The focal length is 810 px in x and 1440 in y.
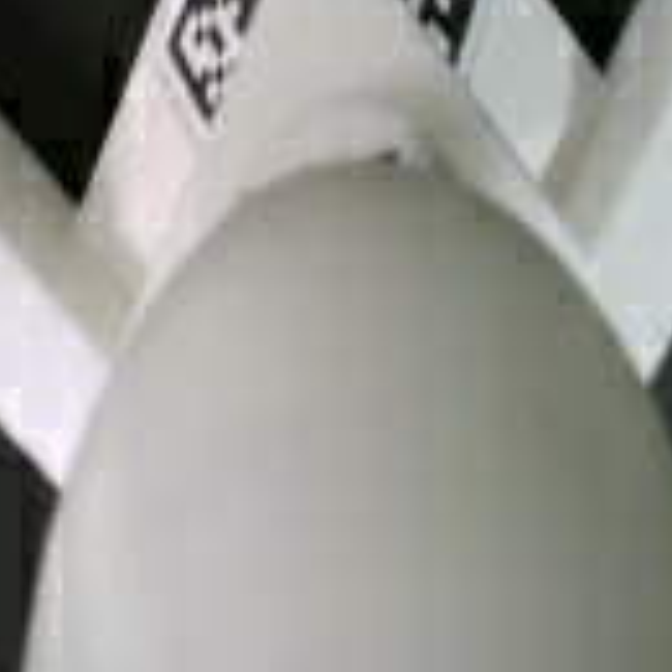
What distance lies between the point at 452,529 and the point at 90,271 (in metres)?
0.131

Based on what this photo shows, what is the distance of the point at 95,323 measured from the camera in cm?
17.0

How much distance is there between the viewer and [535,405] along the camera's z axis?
6.7cm

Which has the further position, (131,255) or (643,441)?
(131,255)

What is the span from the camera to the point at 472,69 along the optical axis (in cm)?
16.6

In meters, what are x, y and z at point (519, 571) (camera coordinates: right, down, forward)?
(0.014, 0.010, 0.064)

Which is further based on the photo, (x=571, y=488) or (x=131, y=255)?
(x=131, y=255)

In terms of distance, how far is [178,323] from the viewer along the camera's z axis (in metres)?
0.068

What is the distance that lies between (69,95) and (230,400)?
5.31 inches

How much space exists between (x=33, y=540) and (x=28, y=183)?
0.057m

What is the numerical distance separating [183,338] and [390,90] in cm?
6.2

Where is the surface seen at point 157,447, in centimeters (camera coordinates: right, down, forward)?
(-1.4, 0.5, 6.6)

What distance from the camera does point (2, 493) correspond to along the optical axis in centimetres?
20.5

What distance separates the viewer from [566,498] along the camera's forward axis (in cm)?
6.6

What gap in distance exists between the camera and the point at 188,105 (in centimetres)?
16.9

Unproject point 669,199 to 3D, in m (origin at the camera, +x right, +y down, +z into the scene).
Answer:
(0.066, -0.015, 0.163)

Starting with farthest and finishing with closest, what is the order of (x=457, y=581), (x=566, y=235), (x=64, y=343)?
(x=64, y=343) > (x=566, y=235) > (x=457, y=581)

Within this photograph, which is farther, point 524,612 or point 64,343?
point 64,343

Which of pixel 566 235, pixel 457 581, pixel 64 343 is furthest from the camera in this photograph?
pixel 64 343

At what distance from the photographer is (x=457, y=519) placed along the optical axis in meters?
0.064

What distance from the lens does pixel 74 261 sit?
0.578ft

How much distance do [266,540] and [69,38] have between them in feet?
0.456

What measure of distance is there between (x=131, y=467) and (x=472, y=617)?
2.8 centimetres
